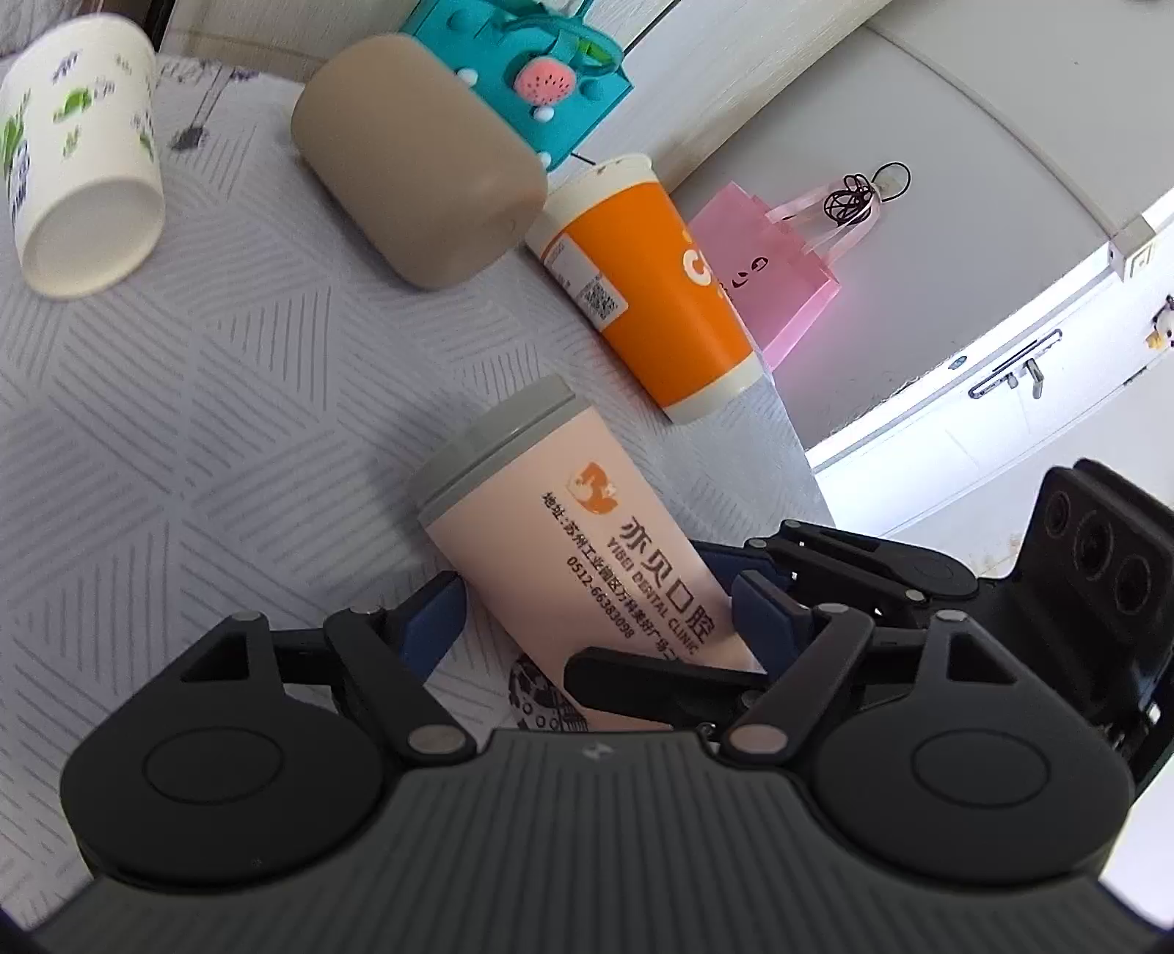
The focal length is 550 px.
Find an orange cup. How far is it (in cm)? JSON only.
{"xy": [653, 293], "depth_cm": 26.1}
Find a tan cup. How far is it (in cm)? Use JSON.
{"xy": [418, 161], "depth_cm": 17.4}
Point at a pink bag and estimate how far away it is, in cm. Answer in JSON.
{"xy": [770, 263], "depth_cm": 86.9}
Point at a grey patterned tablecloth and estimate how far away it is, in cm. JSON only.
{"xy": [183, 410], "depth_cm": 12.9}
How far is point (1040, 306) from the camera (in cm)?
61.3
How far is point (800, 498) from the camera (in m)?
0.39
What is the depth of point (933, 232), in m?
0.72
